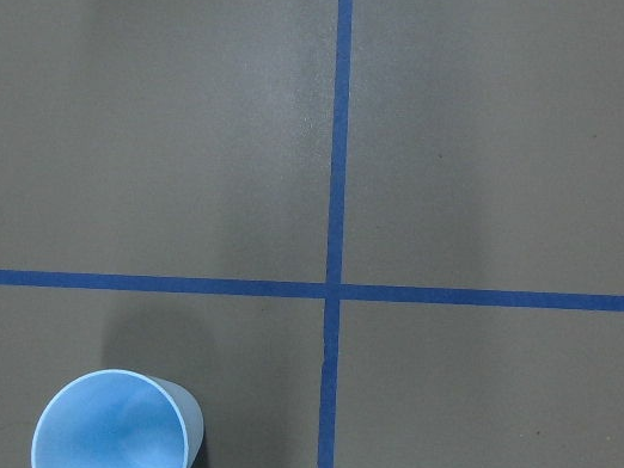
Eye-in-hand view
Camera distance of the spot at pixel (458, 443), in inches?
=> 13.3 in
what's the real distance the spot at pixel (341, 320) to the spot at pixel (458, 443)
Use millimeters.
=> 104 mm
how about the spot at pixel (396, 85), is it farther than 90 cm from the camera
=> Nope
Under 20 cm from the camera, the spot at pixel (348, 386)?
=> Nope
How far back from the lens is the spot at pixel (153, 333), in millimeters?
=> 355 mm
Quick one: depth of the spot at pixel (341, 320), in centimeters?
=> 35.4 cm
